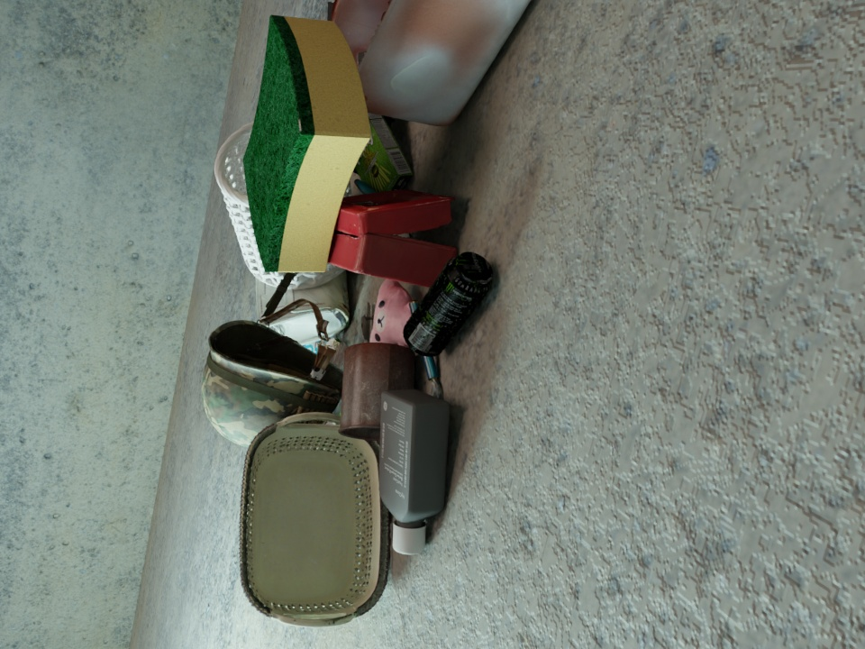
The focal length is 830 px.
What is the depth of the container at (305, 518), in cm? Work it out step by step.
Endpoints: (313, 413), (313, 625)
Real span: about 27.0 cm
Span in the image = 625 - 413 = 212 px
Depth = focal length * real span / span in the image = 830 * 27.0 / 212 = 105.7 cm
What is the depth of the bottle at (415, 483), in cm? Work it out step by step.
Endpoints: (416, 390), (409, 555)
Real span: about 18.2 cm
Span in the image = sqrt((416 - 409)^2 + (555 - 390)^2) = 165 px
Depth = focal length * real span / span in the image = 830 * 18.2 / 165 = 91.6 cm
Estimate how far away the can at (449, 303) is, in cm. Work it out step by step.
Endpoints: (483, 257), (414, 353)
Real span: about 12.8 cm
Span in the image = sqrt((483 - 414)^2 + (353 - 257)^2) = 118 px
Depth = focal length * real span / span in the image = 830 * 12.8 / 118 = 90.0 cm
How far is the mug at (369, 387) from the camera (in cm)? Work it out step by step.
Endpoints: (377, 342), (377, 441)
Real span: about 12.1 cm
Span in the image = 441 - 342 = 99 px
Depth = focal length * real span / span in the image = 830 * 12.1 / 99 = 101.4 cm
